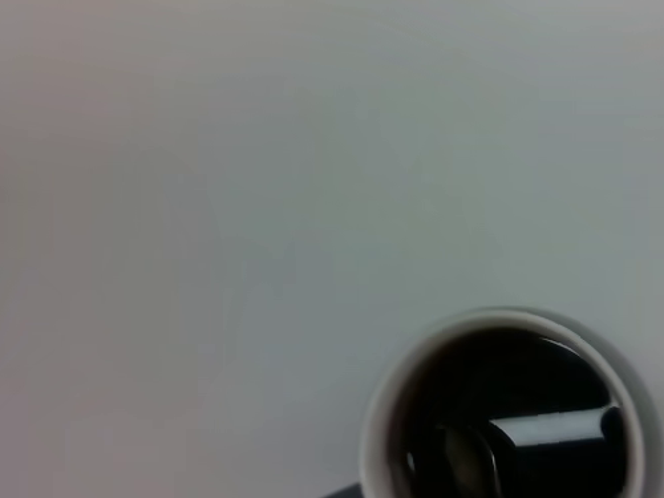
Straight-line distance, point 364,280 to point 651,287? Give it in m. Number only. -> 0.112
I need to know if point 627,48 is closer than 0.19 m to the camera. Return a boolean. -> false
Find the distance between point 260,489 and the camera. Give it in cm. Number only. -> 33.5
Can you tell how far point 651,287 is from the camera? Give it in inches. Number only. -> 11.8
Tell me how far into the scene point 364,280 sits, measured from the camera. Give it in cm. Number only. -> 33.7
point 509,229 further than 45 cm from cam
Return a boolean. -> false
